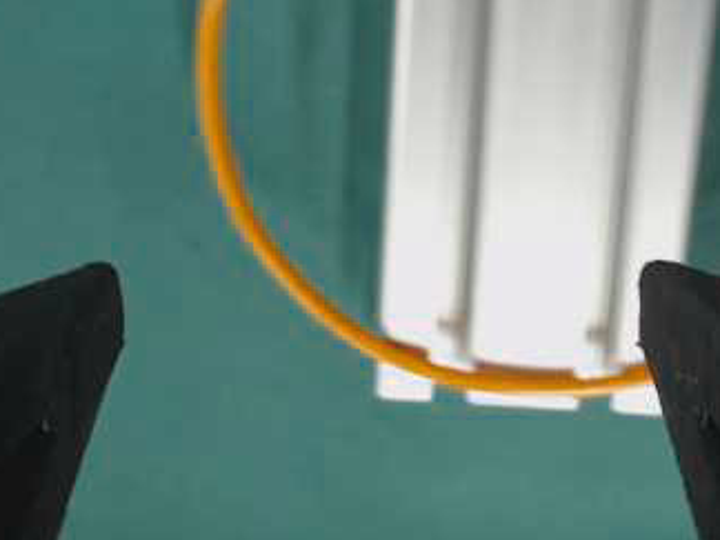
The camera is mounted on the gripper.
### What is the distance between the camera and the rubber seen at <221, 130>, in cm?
29.1

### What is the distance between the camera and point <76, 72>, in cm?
30.5

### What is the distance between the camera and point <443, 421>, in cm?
34.5

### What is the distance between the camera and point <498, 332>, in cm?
29.9

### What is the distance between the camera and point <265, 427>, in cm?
34.5

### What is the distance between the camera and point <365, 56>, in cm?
30.1

